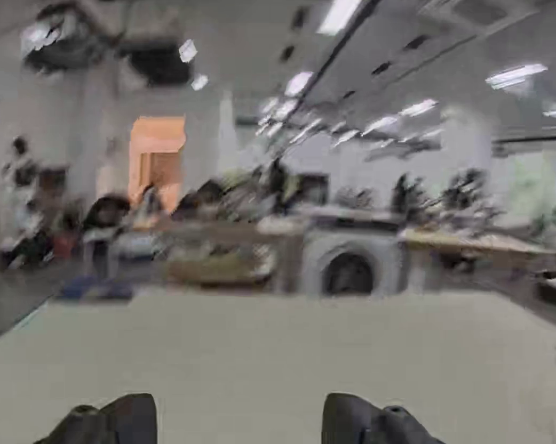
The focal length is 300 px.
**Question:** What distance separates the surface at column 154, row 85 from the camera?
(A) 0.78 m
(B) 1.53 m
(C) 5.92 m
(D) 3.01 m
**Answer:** C

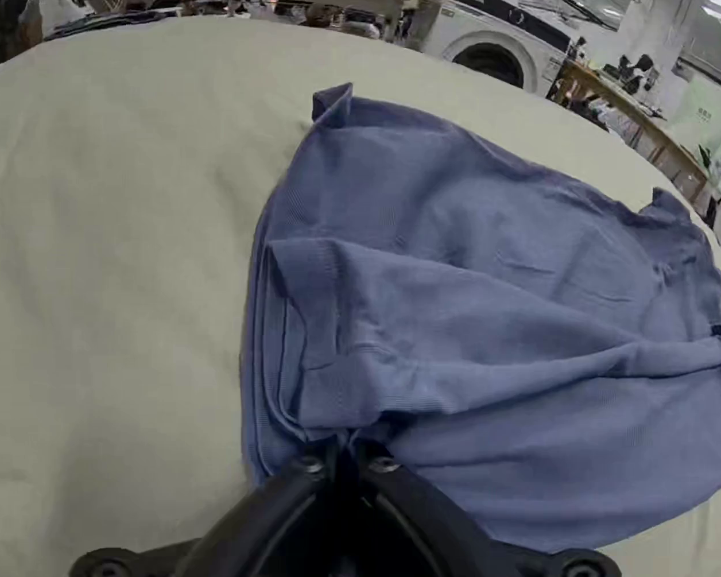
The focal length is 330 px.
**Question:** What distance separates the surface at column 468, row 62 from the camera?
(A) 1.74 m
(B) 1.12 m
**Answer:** B

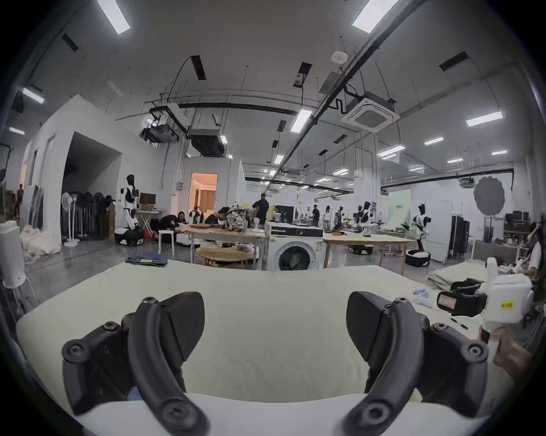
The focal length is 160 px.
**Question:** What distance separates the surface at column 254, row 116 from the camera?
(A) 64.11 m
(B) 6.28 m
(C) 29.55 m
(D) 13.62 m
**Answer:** B

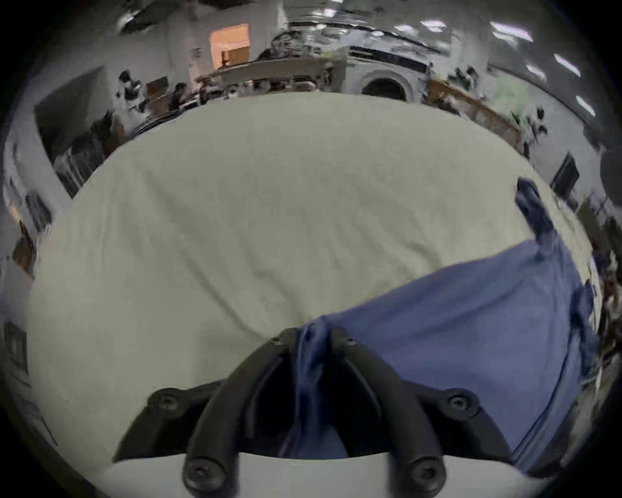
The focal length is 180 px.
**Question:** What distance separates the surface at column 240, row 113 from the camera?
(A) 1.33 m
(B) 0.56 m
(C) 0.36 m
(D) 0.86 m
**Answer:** C

